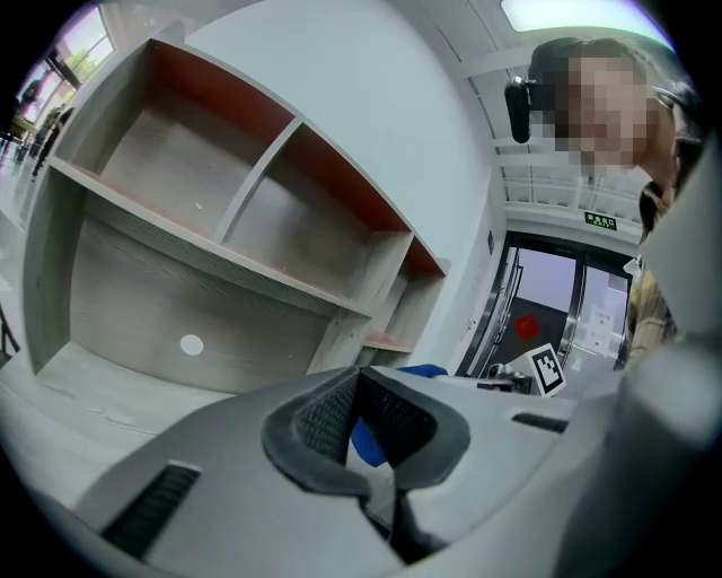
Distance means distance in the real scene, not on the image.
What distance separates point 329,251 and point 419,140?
0.561m

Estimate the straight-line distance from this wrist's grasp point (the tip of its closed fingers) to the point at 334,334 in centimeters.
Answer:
33.2

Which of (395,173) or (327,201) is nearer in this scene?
(327,201)

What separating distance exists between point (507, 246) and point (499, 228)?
0.478 meters

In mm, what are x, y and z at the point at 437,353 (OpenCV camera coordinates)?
(539, 460, 1102)

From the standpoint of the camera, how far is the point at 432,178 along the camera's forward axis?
0.598 meters

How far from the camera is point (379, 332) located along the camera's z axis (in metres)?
0.610

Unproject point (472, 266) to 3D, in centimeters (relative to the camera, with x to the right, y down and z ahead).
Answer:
(84.7, -16.7, 115.8)

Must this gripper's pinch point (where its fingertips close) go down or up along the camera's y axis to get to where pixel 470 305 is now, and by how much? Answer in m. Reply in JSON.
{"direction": "down", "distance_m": 0.102}

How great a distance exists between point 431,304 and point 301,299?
0.414 m

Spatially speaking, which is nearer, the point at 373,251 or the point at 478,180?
the point at 373,251

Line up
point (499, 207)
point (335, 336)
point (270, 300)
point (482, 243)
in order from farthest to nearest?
1. point (499, 207)
2. point (482, 243)
3. point (335, 336)
4. point (270, 300)

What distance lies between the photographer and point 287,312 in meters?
0.377

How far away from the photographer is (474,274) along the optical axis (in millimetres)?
1261

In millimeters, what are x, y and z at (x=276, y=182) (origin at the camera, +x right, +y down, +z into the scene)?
(-170, -216, 292)

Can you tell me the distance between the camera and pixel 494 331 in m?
2.093

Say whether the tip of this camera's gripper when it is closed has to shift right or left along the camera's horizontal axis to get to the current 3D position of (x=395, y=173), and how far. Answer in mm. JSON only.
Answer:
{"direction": "right", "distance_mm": 103}

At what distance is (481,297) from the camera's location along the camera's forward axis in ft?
5.386

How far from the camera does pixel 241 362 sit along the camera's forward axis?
0.334 m

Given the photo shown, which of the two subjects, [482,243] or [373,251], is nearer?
[373,251]

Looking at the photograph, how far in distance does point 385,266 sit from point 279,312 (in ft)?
0.873

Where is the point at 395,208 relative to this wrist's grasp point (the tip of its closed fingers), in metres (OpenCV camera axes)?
(0.063, -0.219, 0.216)

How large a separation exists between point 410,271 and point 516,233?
96.72 inches

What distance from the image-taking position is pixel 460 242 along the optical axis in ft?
2.910

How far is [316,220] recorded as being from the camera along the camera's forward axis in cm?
36.7

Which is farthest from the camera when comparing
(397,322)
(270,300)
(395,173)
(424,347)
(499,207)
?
(499,207)

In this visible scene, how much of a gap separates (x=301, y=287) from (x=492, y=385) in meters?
0.283
